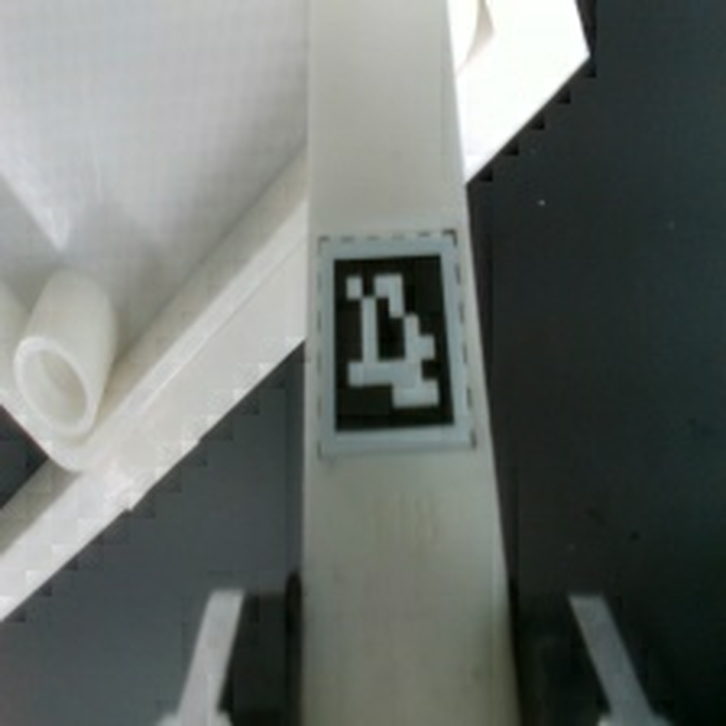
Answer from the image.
Let's figure out how wide the square tag is. Report lengths in cm. Use a full sentence. In reality, the square tag is 2.4cm wide.
Give the depth of the square tag relative to the camera. Report lengths in cm. Use a full sentence. The range from the camera to the square tag is 8.5cm.
